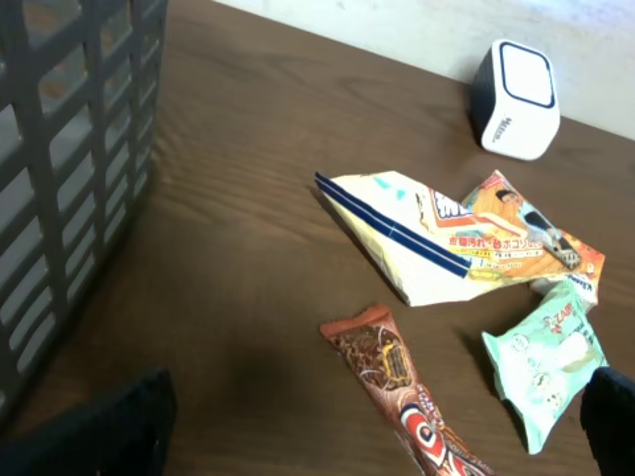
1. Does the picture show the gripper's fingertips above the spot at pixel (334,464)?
yes
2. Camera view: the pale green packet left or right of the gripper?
right
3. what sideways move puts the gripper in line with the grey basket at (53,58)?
left by 8.9 centimetres
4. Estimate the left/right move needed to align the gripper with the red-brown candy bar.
left by 0.6 centimetres
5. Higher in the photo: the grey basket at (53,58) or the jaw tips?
the grey basket at (53,58)
